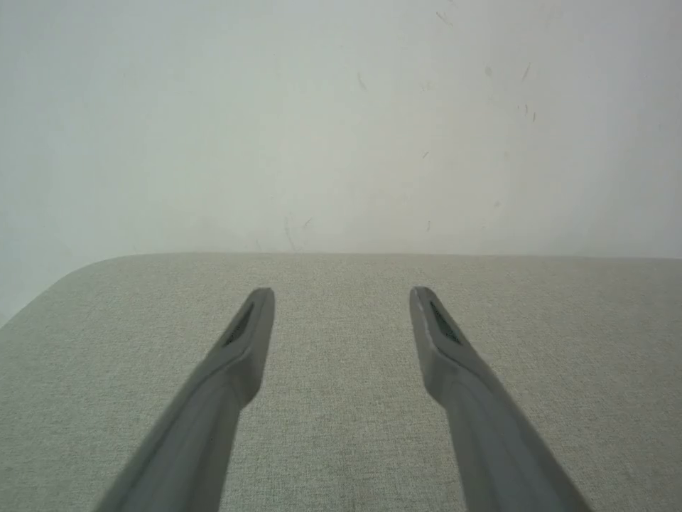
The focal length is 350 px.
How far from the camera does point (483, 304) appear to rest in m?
0.375

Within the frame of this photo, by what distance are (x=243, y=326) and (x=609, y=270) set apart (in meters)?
0.563

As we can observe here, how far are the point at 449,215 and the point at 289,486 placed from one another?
55.0 cm

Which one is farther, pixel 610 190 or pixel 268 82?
pixel 610 190

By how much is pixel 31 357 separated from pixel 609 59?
0.861 m

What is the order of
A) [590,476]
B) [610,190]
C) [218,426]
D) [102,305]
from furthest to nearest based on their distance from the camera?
[610,190], [102,305], [590,476], [218,426]

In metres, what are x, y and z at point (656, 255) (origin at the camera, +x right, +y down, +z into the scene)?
(0.686, 0.000, 0.719)

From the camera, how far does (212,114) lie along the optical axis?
0.554m

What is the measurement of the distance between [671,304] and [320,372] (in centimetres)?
42.5

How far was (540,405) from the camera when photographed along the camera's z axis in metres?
0.255

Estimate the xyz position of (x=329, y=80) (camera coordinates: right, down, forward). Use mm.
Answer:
(-19, -274, 538)

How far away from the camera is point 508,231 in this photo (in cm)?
68.2

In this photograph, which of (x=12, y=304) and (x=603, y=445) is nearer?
(x=603, y=445)

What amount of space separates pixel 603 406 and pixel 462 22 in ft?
1.743

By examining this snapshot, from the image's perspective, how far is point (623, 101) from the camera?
0.572 m

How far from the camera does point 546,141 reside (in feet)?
1.973

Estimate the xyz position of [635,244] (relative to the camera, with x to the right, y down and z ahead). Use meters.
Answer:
(0.624, -0.024, 0.707)

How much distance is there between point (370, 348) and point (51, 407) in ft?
0.806

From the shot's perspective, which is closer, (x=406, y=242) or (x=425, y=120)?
(x=425, y=120)

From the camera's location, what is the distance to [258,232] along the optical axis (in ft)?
2.157

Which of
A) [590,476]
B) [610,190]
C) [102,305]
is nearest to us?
[590,476]

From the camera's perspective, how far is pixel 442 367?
0.254ft

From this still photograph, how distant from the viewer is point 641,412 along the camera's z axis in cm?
25.3
